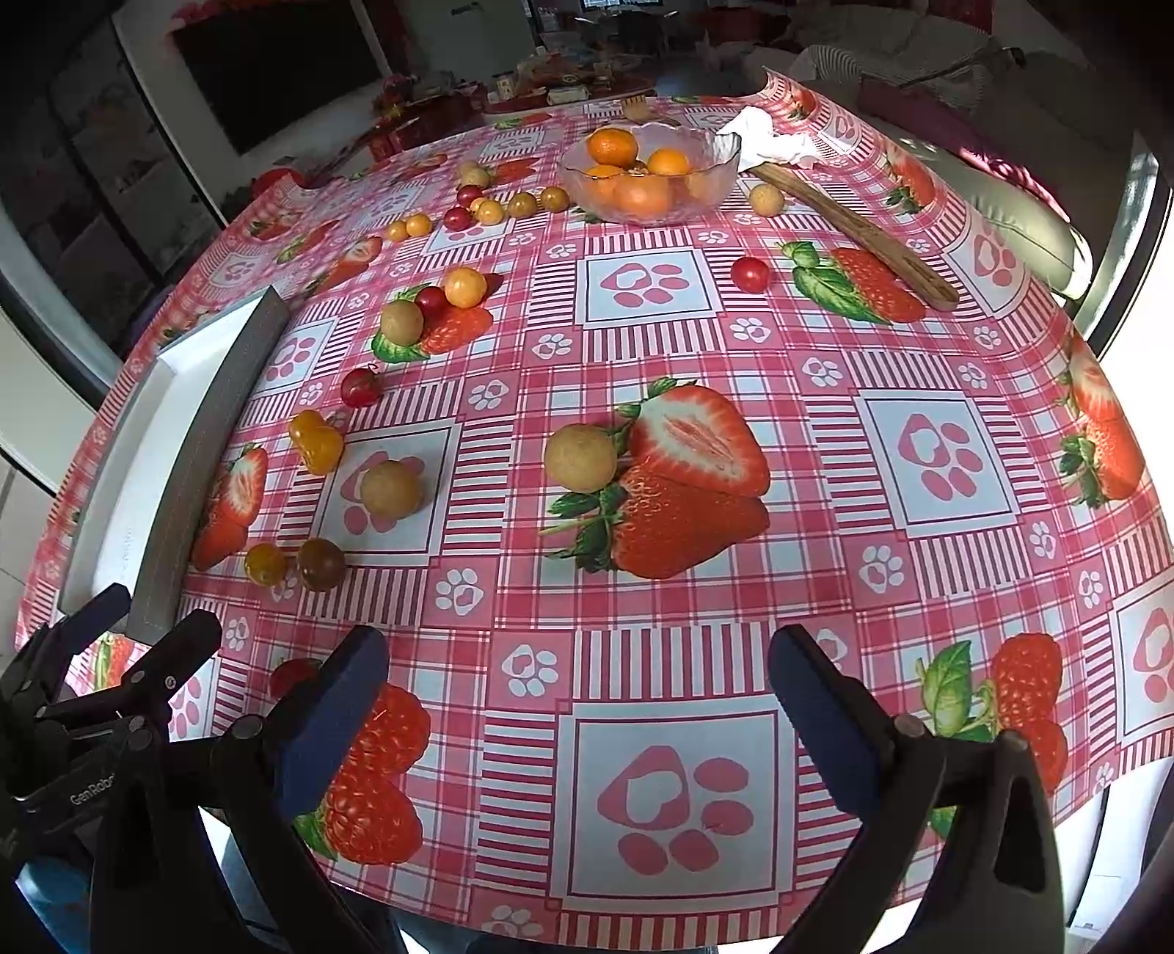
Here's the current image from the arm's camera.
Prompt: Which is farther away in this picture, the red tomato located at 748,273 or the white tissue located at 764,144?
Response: The white tissue.

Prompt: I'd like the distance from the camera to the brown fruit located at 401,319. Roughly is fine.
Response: 22 cm.

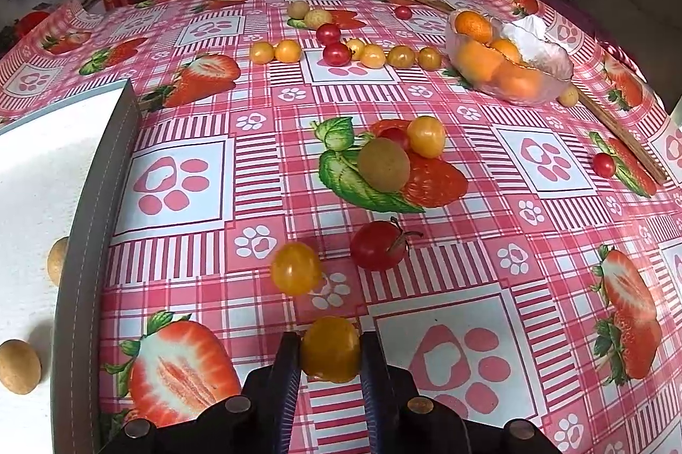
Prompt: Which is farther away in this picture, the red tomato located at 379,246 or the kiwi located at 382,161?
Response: The kiwi.

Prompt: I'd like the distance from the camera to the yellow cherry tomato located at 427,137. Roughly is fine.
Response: 17 cm.

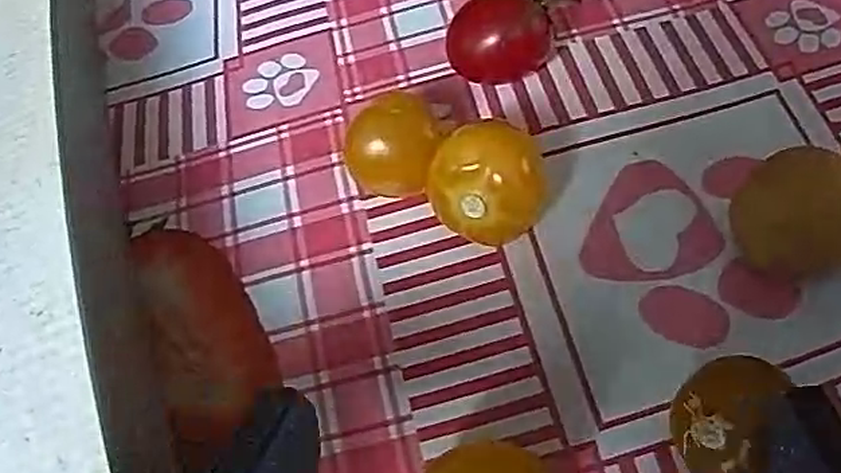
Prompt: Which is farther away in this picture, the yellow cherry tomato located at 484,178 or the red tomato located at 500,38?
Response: The red tomato.

